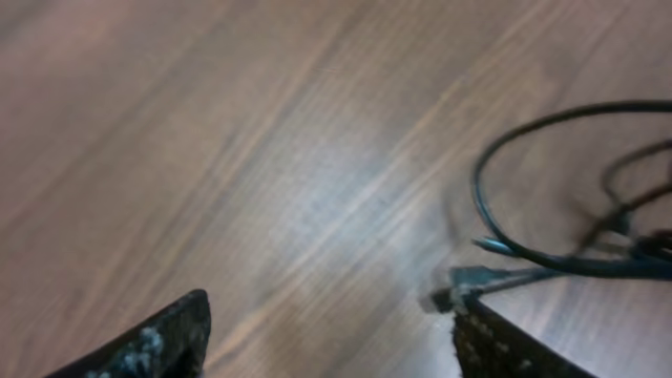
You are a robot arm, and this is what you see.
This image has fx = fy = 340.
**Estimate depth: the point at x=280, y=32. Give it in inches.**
Roughly 12.8 in

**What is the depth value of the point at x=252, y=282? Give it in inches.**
Roughly 10.8 in

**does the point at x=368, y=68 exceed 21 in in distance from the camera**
Nope

